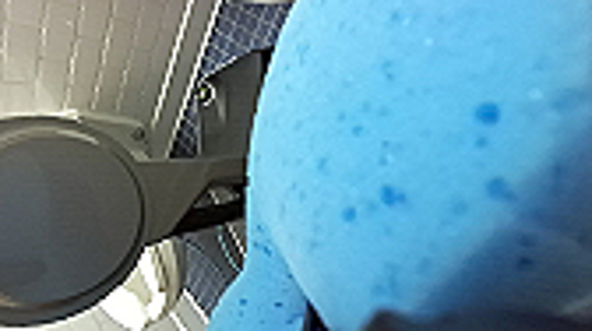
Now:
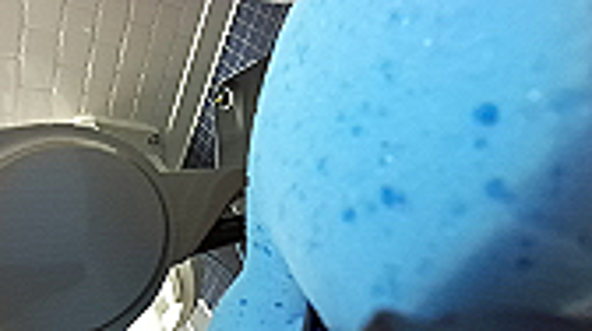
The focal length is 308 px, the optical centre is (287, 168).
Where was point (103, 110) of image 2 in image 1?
[86, 104]
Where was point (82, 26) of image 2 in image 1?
[64, 19]
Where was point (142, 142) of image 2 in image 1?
[125, 135]
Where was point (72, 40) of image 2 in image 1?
[55, 34]
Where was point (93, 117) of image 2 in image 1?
[75, 111]
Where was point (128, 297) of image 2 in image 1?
[107, 269]
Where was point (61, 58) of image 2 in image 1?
[44, 51]
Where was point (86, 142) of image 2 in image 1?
[67, 133]
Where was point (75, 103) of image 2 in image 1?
[58, 97]
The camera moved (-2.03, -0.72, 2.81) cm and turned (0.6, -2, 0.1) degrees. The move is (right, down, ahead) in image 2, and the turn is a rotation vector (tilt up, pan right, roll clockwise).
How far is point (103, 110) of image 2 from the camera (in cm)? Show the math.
Same point in image 1: (86, 104)
Lens distortion: small
Without the rotation = (86, 104) rotated by (-0.6, 2, -0.1) degrees = (101, 109)
Shift in x = 101 - 103 = -2 px, too small to triangulate
Depth by eye ~ 96.5 cm
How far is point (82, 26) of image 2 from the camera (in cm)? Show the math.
Same point in image 1: (64, 19)
Lens distortion: small
Without the rotation = (64, 19) rotated by (-0.6, 2, -0.1) degrees = (81, 27)
Shift in x = 81 - 82 = -1 px, too small to triangulate
Depth by eye ~ 82.2 cm
